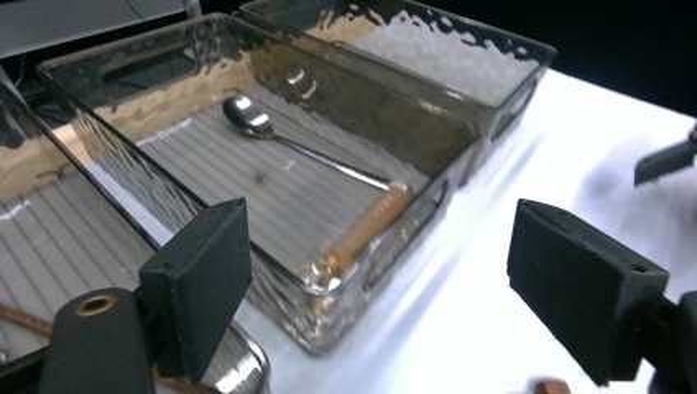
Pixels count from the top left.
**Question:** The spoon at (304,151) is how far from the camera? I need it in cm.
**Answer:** 31 cm

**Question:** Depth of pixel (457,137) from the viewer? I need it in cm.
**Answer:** 23 cm

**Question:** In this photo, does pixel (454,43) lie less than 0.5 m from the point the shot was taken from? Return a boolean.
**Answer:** True

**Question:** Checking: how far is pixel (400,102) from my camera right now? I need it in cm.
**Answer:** 25 cm

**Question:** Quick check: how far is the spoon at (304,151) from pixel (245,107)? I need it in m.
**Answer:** 0.07 m

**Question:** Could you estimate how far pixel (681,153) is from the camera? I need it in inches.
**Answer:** 10 in

